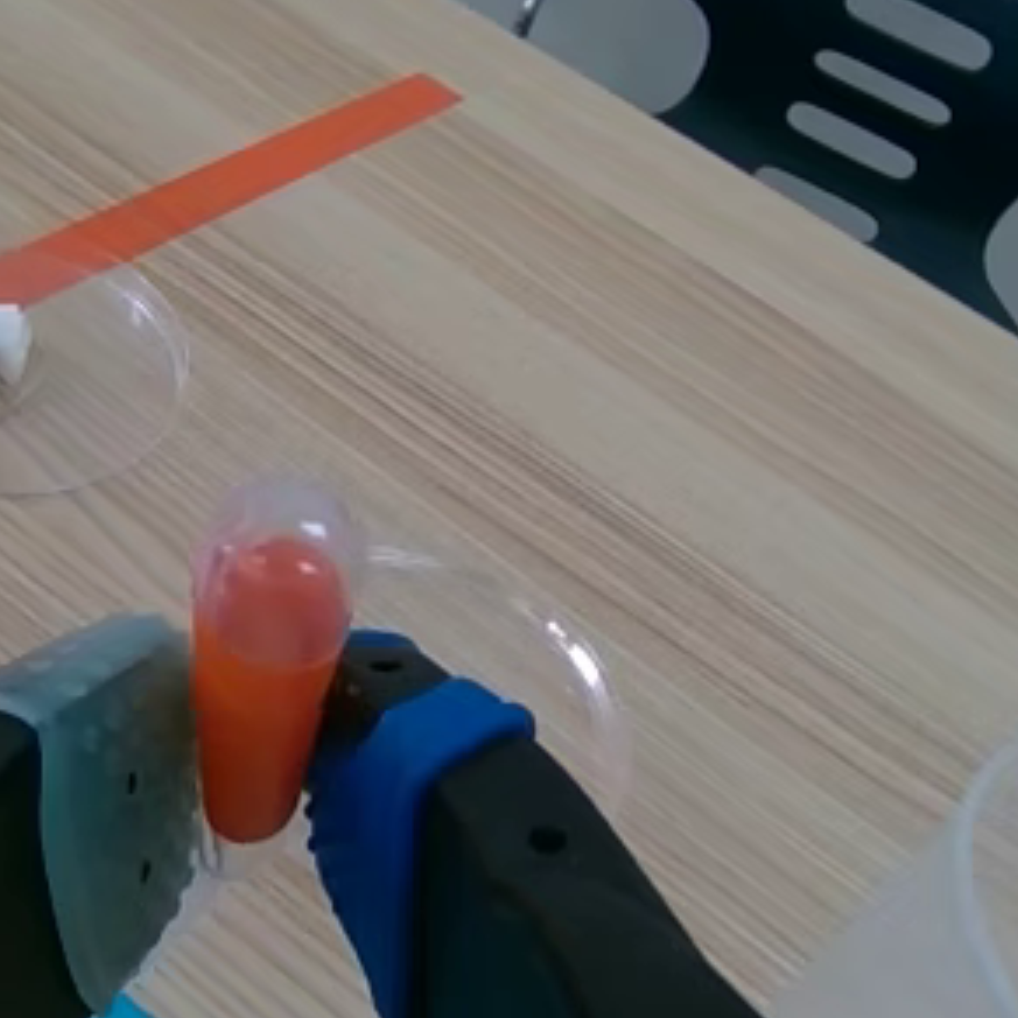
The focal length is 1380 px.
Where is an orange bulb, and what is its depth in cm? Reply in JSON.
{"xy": [260, 694], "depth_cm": 10.3}
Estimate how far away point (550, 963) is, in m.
0.075
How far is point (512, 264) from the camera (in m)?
0.417
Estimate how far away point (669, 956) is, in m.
0.075
